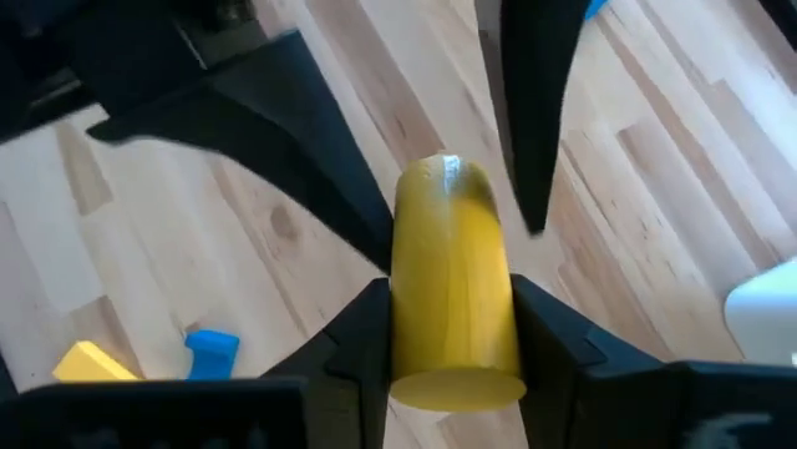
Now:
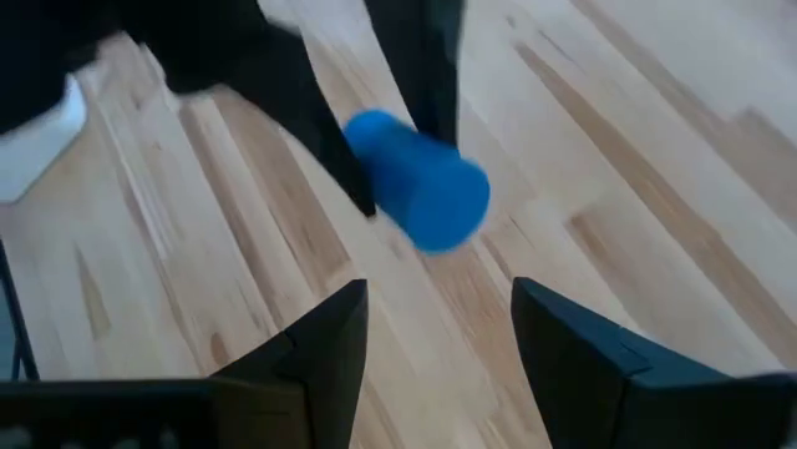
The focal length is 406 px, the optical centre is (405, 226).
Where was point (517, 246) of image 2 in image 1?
[582, 146]
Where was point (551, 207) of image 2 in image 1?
[606, 122]
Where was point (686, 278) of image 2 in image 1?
[685, 176]
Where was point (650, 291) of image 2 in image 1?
[665, 183]
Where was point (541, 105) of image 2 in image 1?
[602, 51]
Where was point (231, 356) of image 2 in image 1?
[298, 228]
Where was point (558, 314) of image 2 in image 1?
on the gripper
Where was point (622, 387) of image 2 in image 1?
on the gripper
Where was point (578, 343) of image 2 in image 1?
on the gripper
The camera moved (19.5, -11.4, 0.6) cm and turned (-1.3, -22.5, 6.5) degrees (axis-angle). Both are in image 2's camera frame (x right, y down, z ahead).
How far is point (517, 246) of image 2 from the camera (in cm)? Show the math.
Same point in image 1: (582, 146)
Lens distortion: small
Corrected for the turn = (582, 146) rotated by (1.3, 22.5, -6.5) degrees = (812, 73)
Disparity in x = 812 - 517 = 295 px
Pixels from centre = 812 - 405 = 407 px
Depth = (focal length · move right - pixels from centre · move ahead) / disparity = (406 · 19.5 - 407 · 0.6) / 295 = (7917 - 244.2) / 295 = 7672.8 / 295 = 26.0 cm
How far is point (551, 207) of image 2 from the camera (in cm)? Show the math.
Same point in image 1: (606, 122)
Lens distortion: small
Corrected for the turn = (606, 122) rotated by (1.3, 22.5, -6.5) degrees = (851, 32)
Disparity in x = 851 - 551 = 300 px
Pixels from centre = 851 - 405 = 446 px
Depth = (focal length · move right - pixels from centre · move ahead) / disparity = (406 · 19.5 - 446 · 0.6) / 300 = (7917 - 267.6) / 300 = 7649.4 / 300 = 25.5 cm
